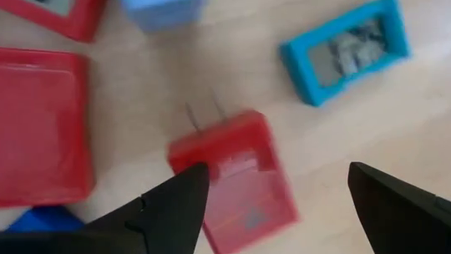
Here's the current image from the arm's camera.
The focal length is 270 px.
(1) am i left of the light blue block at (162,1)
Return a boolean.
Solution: False
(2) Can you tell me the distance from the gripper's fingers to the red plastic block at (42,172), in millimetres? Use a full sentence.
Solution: The gap between the jaw tips and the red plastic block at (42,172) is about 95 mm.
